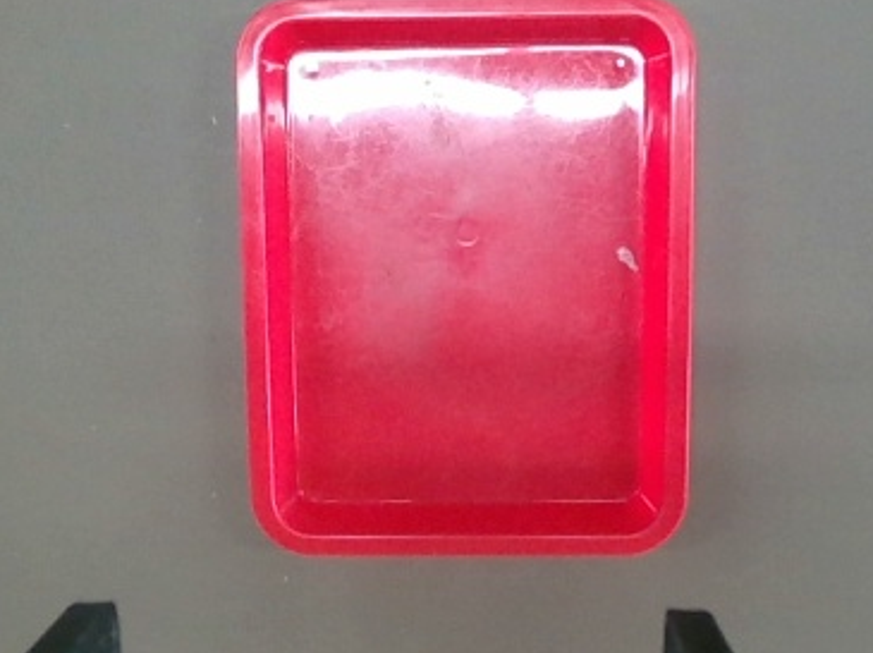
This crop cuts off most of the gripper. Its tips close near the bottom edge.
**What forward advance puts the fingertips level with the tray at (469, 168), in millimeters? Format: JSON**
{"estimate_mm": 418}

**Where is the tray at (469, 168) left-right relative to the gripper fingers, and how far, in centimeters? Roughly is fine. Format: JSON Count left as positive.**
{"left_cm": -2}

